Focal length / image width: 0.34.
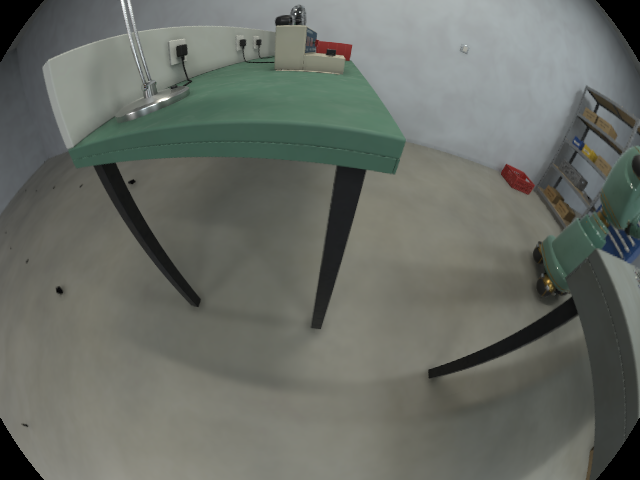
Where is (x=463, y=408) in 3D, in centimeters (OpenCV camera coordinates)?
(59.5, 69.9, 58.4)

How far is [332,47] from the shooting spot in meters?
1.054

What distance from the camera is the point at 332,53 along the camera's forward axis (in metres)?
0.547

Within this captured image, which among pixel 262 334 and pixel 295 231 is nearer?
pixel 262 334

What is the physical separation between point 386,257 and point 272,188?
800 mm

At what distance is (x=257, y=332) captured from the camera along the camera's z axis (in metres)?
0.776

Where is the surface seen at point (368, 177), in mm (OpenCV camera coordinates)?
(348, -448, 1513)

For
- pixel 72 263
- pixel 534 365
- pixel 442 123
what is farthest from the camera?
pixel 442 123

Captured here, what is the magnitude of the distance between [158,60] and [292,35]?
387 mm

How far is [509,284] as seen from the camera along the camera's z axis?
1.000 metres

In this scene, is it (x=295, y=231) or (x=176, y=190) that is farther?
(x=176, y=190)

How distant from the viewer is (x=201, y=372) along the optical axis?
63.8 cm

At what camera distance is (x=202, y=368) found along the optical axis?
2.128 feet

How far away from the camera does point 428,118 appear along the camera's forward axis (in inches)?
72.29

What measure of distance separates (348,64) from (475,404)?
1.710 metres

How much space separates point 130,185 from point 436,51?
2.913 meters

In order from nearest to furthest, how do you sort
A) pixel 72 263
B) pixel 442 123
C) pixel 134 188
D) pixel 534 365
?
pixel 534 365 → pixel 72 263 → pixel 134 188 → pixel 442 123

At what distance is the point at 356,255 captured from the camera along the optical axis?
3.470ft

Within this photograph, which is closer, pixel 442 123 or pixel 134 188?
pixel 134 188

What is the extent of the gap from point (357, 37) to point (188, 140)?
6.685 feet

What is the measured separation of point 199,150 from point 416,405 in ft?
3.232

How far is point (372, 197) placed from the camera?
53.71 inches

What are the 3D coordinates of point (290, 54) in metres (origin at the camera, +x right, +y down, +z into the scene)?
(-0.087, -0.544, 0.482)
